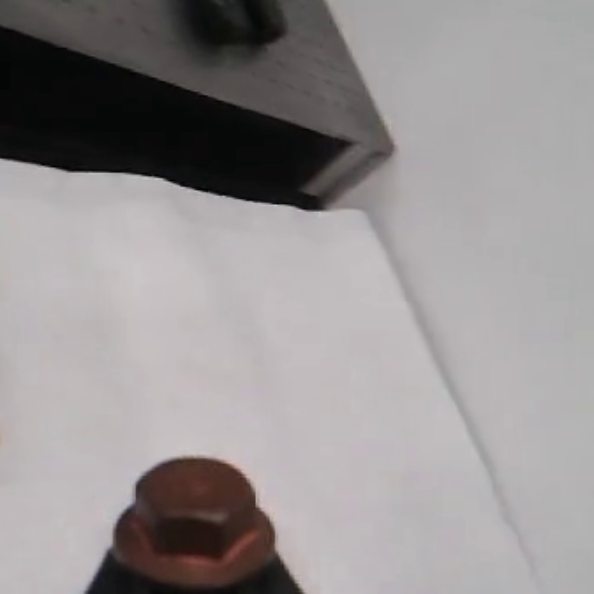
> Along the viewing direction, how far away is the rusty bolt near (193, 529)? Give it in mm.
Around 100 mm
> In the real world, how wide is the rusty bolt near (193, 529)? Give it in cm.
Around 1.9 cm
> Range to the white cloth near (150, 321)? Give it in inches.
Around 21.6 in
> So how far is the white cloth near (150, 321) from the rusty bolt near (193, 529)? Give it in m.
Around 0.452 m
